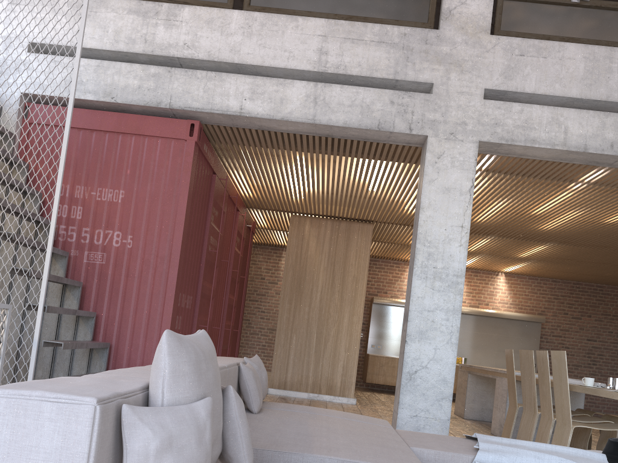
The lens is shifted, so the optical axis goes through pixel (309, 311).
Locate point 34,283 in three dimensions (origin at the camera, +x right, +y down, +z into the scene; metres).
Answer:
(-2.85, -0.29, 5.49)

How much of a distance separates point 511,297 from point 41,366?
36.2ft

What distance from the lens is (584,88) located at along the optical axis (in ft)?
17.9

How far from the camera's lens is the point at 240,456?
6.52ft

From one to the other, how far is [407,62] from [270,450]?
4550mm

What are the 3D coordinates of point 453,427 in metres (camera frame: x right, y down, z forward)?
(2.09, 1.68, 7.64)

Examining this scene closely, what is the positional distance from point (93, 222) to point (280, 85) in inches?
96.4

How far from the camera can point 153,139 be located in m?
5.67

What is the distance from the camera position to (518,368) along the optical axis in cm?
1267

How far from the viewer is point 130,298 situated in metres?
5.57

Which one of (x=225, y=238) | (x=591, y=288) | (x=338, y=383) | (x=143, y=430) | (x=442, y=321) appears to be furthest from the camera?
(x=591, y=288)

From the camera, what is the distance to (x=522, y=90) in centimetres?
547

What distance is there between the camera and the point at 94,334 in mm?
5556

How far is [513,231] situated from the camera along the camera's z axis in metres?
9.00

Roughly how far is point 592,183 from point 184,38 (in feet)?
16.2

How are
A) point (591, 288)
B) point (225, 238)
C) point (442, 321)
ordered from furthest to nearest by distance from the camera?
point (591, 288) → point (225, 238) → point (442, 321)

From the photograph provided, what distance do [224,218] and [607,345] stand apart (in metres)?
10.4

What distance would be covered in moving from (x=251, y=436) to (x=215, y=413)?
1.02m

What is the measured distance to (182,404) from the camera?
5.44ft

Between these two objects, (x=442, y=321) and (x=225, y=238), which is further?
(x=225, y=238)

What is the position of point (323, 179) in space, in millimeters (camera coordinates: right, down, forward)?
(206, -1834, 7390)

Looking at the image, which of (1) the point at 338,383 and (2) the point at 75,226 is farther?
(1) the point at 338,383

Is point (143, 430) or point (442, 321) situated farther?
point (442, 321)
